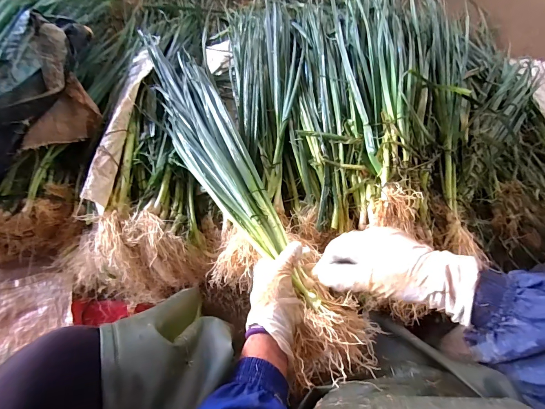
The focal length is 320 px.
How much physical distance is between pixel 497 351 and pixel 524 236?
1.705ft

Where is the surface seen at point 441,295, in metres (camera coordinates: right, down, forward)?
(0.151, 0.081, 0.283)

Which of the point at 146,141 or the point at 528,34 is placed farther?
the point at 528,34

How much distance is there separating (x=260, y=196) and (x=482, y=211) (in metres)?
0.490

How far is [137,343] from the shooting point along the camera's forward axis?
27.4 cm

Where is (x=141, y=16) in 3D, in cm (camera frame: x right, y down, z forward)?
(-43.9, -62.7, 106.1)

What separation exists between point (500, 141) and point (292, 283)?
57.9 centimetres

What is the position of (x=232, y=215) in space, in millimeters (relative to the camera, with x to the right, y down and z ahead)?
(-60, 17, 475)

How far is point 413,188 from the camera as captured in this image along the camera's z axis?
547 mm

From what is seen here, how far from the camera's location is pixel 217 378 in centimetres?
30.7

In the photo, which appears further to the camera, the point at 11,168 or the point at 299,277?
the point at 11,168

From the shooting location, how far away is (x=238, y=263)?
0.561m

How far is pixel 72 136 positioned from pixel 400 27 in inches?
31.19

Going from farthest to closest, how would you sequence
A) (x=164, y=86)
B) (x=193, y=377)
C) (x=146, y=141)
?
(x=164, y=86) → (x=146, y=141) → (x=193, y=377)

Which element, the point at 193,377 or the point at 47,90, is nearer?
the point at 193,377

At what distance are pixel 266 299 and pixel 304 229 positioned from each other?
221mm

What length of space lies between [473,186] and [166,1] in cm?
112.9

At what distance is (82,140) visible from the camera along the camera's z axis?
777 millimetres

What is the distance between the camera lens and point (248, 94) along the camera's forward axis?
68.9 cm

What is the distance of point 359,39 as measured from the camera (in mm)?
692

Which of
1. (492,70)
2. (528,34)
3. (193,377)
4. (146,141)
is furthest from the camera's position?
(528,34)

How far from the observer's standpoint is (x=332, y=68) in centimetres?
68.8

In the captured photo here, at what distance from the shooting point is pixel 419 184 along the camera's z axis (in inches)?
21.78
